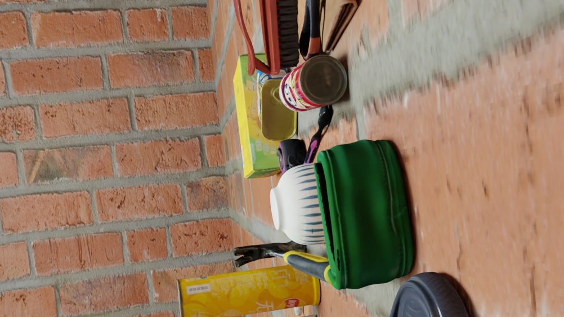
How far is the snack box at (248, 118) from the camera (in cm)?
97.9
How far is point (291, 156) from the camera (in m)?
0.781
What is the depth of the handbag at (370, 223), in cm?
48.0
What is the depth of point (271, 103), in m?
0.803
